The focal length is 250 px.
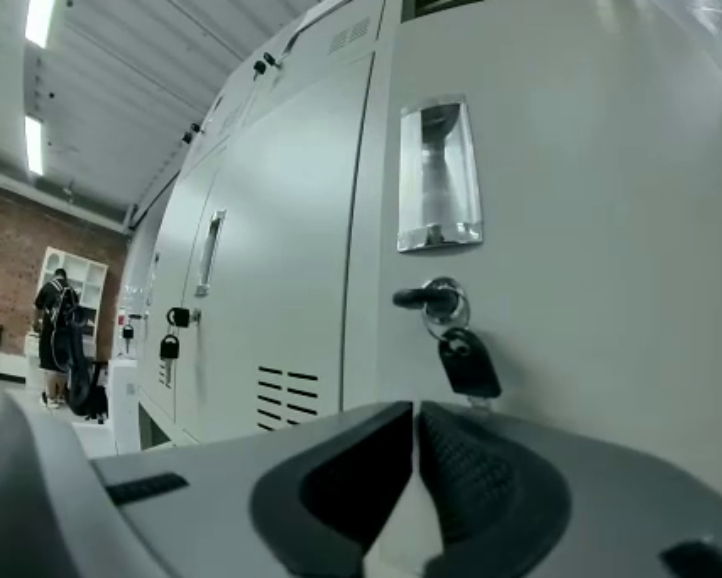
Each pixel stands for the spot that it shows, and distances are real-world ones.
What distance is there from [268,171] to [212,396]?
239mm

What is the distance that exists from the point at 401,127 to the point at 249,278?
0.182 metres

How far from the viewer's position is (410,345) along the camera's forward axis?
0.127 meters

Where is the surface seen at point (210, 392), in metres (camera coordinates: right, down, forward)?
(-0.156, 0.105, 0.242)

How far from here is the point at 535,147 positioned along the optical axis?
4.14 inches

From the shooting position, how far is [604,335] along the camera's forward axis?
0.245ft

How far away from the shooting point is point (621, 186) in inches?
3.00

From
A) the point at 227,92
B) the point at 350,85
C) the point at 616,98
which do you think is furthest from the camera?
the point at 227,92

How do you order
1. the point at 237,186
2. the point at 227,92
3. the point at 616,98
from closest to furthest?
the point at 616,98 < the point at 237,186 < the point at 227,92

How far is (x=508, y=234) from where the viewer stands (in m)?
0.107

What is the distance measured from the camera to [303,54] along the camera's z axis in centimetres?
33.5

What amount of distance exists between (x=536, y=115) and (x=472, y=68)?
0.249ft

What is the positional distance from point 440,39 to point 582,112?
0.162 m

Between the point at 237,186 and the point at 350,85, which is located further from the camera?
the point at 237,186

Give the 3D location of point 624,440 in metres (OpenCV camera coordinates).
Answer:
(0.102, 0.065, 0.060)

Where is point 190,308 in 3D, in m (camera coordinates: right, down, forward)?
(-0.221, 0.026, 0.311)

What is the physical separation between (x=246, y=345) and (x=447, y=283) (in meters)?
0.179

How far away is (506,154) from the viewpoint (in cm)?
11.4

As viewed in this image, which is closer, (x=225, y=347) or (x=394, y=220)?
(x=394, y=220)

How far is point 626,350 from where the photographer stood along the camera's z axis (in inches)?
2.67

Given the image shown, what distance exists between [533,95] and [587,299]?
13.0 centimetres

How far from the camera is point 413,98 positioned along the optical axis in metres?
0.165

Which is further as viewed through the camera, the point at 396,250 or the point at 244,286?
the point at 244,286
